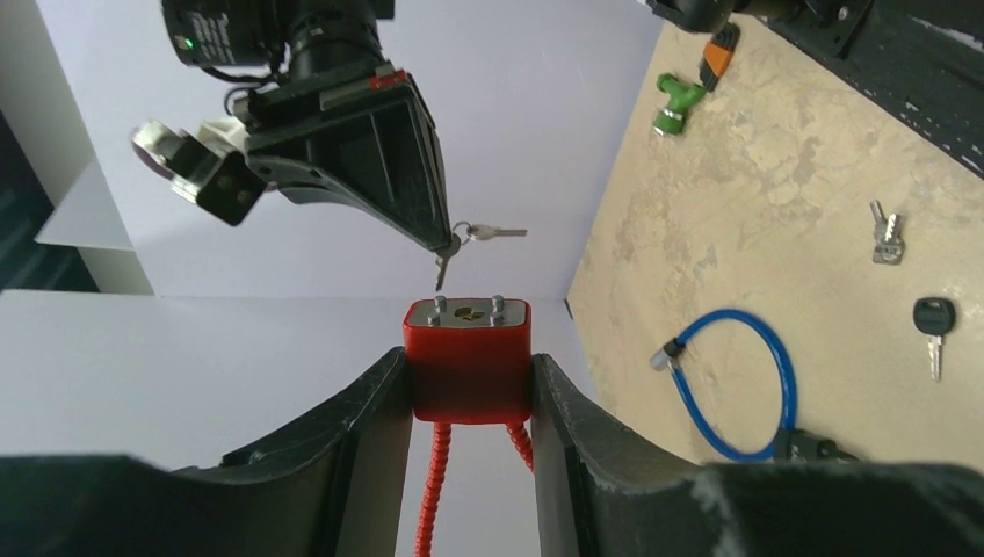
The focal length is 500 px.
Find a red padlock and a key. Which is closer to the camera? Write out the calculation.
Red padlock: at (465, 333), depth ≈ 12.4 cm
Key: at (934, 312), depth ≈ 36.8 cm
Compare the depths: 12.4 < 36.8
Closer: red padlock
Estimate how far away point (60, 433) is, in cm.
82.5
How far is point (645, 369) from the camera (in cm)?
81.0
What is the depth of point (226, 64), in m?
0.302
